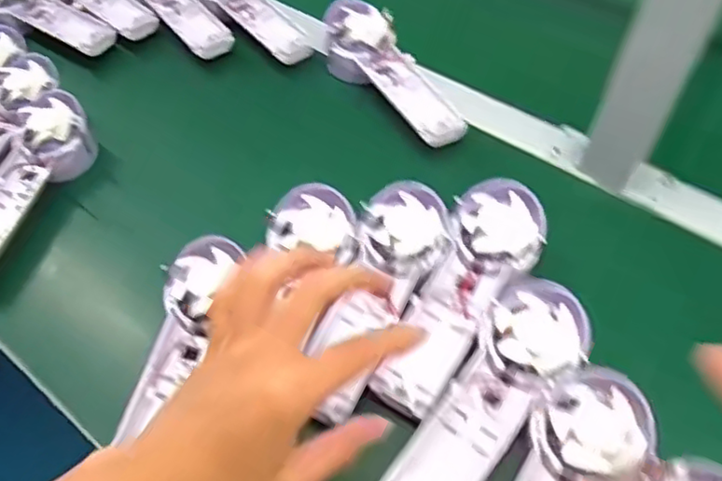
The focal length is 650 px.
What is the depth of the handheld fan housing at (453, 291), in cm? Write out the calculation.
Edges: (519, 183), (407, 417)
True size ~ 17.6 cm
Size in pixels = sqrt((519 - 407)**2 + (417 - 183)**2) = 259 px
Depth = focal length * true size / size in pixels = 650 * 17.6 / 259 = 44.2 cm
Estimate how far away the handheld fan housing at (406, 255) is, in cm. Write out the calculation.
Edges: (439, 196), (313, 417)
True size ~ 17.4 cm
Size in pixels = sqrt((439 - 313)**2 + (417 - 196)**2) = 254 px
Depth = focal length * true size / size in pixels = 650 * 17.4 / 254 = 44.5 cm
